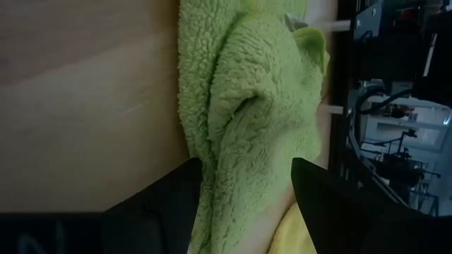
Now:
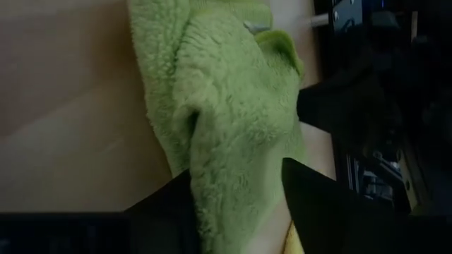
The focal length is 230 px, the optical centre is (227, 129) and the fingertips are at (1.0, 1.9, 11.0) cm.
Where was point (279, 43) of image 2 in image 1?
[313, 40]
